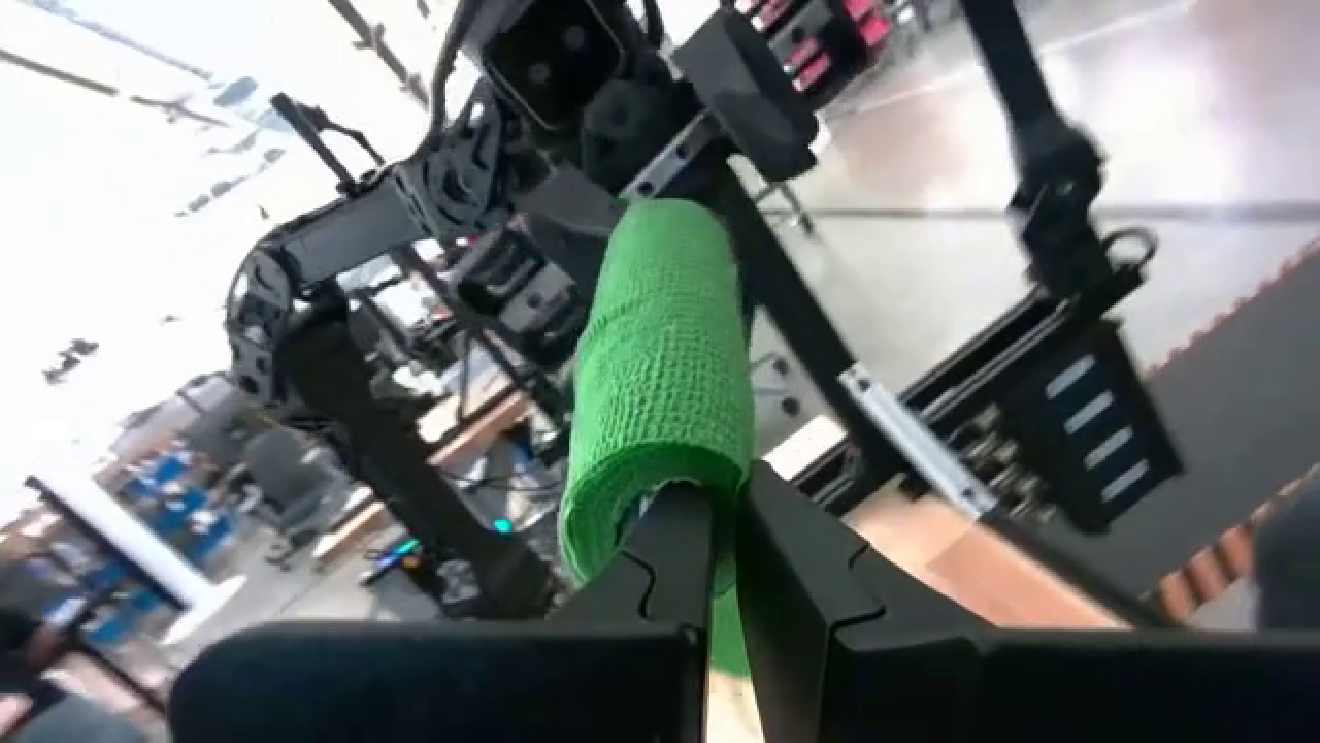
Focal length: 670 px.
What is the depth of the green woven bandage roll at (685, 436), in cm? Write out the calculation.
Physical span ≈ 3.0 cm
Endpoints: (572, 433), (751, 438)
Span in pixels = sqrt((751 - 572)^2 + (438 - 433)^2) = 179 px
Depth = focal length * physical span / span in pixels = 670 * 3.0 / 179 = 11.2 cm
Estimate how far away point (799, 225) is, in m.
4.21
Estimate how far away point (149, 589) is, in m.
3.07
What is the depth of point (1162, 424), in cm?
61.4
